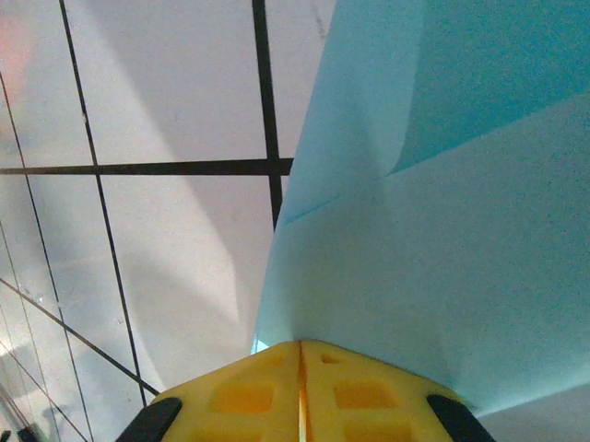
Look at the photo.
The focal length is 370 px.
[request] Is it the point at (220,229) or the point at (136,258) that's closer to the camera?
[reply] point at (220,229)
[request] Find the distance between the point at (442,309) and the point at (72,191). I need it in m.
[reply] 0.172
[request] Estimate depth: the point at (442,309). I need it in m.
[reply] 0.066
